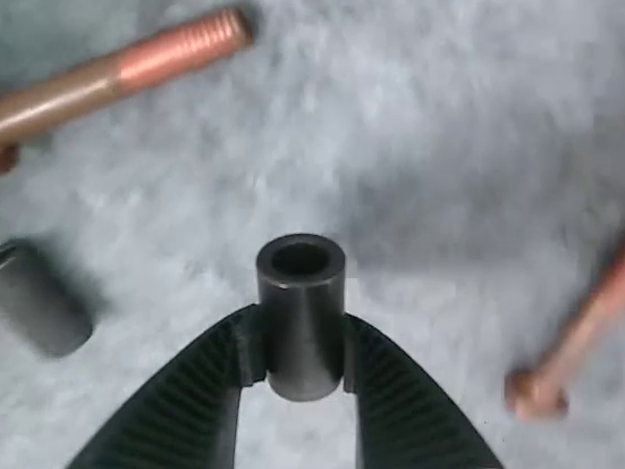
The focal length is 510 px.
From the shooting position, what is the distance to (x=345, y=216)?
0.14m

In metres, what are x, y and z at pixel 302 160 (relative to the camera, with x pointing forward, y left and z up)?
(0.128, 0.003, 0.018)

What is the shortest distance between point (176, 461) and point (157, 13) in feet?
0.29

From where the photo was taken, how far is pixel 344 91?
117mm

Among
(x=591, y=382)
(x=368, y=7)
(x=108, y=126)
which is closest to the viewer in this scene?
(x=368, y=7)

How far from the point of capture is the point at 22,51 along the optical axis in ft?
0.39

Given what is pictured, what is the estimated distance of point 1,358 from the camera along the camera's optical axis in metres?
0.18

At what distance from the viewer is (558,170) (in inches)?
4.86

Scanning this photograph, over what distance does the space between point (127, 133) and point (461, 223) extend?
0.287ft

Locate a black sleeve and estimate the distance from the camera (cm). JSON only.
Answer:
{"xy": [301, 293], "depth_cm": 10.4}

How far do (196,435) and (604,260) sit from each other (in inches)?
4.51

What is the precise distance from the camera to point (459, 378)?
17.0 cm

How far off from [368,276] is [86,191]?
0.08m

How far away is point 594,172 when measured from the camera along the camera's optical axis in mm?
123

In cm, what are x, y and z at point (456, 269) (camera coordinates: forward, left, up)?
(14.4, -4.1, -1.0)

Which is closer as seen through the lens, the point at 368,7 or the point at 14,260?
the point at 368,7

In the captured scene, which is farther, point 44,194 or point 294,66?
point 44,194

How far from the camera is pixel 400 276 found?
147 millimetres
